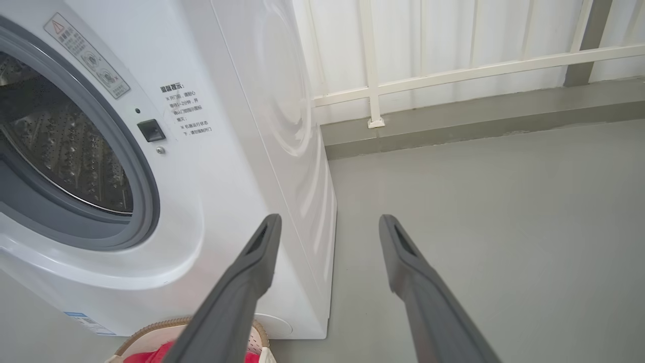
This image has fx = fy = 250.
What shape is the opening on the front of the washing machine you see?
The opening is round.
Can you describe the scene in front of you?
A white front-loading washing machine stands on the left with its drum opening in view, and a basket holding something red sits at the bottom edge. To the right is a bare grey floor, with a low grey ledge and a pale railing at the back. My two dark gripper fingers reach in from the bottom.
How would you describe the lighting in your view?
Fairly bright and even
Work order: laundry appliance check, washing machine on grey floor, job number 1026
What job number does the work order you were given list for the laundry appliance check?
The job number is 1026.
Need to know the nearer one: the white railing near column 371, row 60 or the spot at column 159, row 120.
The closer one is the spot at column 159, row 120.
